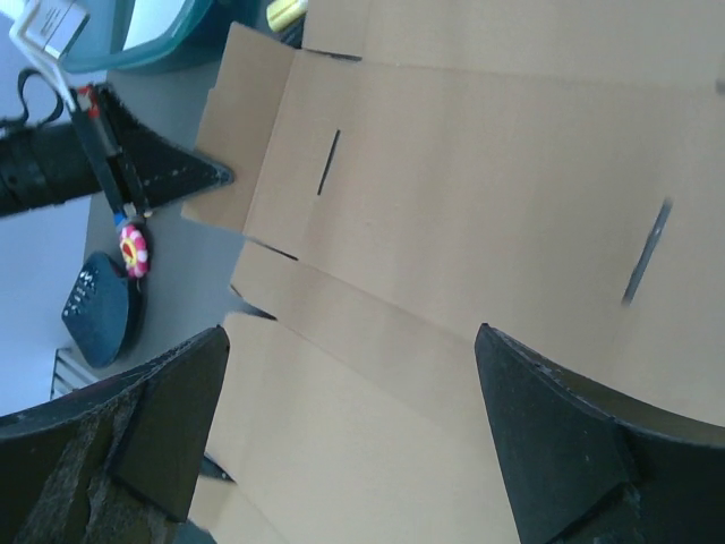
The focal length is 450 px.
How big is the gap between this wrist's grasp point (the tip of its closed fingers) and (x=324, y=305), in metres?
0.242

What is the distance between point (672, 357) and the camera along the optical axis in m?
0.236

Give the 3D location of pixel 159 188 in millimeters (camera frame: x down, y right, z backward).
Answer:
(-72, -167, -363)

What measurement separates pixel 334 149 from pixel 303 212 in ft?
0.212

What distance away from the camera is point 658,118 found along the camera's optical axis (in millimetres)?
245

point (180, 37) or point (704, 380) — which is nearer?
point (704, 380)

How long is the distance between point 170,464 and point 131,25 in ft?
2.166

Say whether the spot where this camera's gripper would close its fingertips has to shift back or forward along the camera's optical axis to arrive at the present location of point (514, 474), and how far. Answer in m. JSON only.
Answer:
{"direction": "back", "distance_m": 0.035}

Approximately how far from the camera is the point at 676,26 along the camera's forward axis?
0.796 ft

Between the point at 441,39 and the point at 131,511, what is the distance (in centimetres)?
35.0

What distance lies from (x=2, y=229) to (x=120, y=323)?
0.883 feet

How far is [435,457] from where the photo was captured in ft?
1.037

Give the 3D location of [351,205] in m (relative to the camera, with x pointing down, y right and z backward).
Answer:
(-0.059, -0.009, -0.377)

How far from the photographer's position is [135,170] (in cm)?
34.4

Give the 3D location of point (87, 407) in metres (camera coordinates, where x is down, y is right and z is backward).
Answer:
(0.024, -0.051, -0.081)

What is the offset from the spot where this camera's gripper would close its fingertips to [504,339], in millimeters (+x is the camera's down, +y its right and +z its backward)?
(-1, 45, 19)

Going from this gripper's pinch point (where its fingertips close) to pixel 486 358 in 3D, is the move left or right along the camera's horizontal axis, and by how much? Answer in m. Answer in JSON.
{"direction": "right", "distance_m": 0.043}

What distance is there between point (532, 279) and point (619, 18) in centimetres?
16.2

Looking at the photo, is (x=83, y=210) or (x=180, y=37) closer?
(x=180, y=37)

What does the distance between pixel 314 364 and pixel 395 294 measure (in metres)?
0.105

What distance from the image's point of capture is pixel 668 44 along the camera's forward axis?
0.244 metres

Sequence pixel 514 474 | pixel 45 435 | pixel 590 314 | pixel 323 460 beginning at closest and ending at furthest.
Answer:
pixel 45 435, pixel 514 474, pixel 590 314, pixel 323 460

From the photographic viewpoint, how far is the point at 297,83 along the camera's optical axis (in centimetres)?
42.6

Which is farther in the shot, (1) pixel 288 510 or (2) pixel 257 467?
(2) pixel 257 467

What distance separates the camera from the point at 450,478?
0.308 metres

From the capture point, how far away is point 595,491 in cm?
7.7

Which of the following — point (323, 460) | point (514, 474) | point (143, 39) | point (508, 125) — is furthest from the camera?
point (143, 39)
